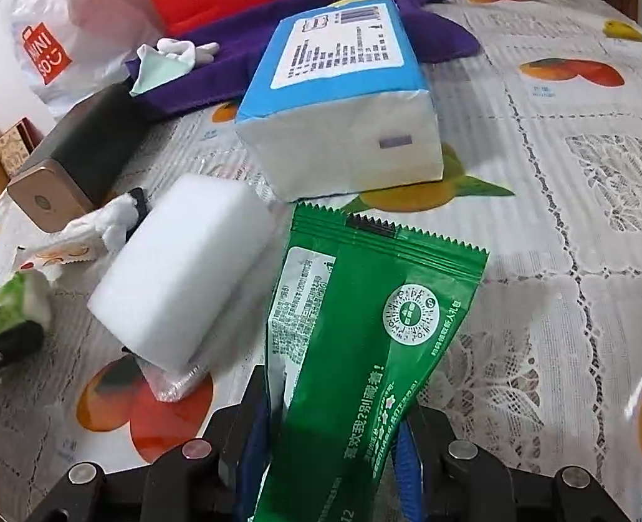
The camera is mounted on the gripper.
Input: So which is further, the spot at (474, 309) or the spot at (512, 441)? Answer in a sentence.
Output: Of the spot at (474, 309) and the spot at (512, 441), the one farther from the camera is the spot at (474, 309).
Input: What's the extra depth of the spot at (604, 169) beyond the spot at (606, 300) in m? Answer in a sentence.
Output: Along the optical axis, the spot at (604, 169) is offset behind the spot at (606, 300) by 0.038 m.
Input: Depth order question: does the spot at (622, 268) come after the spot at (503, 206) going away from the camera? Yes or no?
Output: No
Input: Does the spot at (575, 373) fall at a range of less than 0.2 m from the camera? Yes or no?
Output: Yes
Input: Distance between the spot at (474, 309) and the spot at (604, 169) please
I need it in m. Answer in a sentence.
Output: The estimated distance from the spot at (604, 169) to the spot at (474, 309) is 0.114 m.
